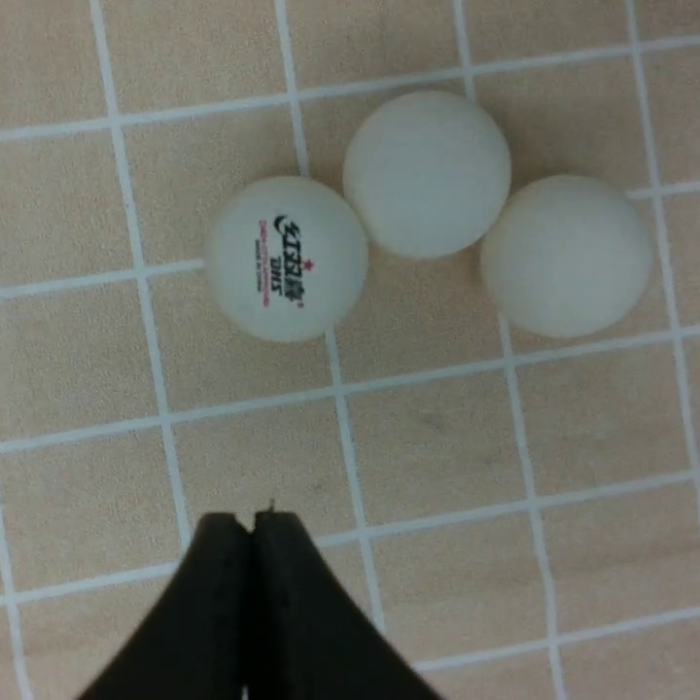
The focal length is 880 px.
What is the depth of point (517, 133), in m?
0.23
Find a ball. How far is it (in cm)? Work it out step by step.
Position in the image: (285, 241)
Edges: (228, 317), (344, 201)
Size in pixels = sqrt((344 - 228)**2 + (317 - 201)**2) = 164 px
Physical size ~ 3.7 cm
Distance from the camera = focal length * physical size / size in pixels = 880 * 3.7 / 164 = 19.9 cm
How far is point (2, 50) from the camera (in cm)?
22.2
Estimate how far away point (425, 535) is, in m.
0.24
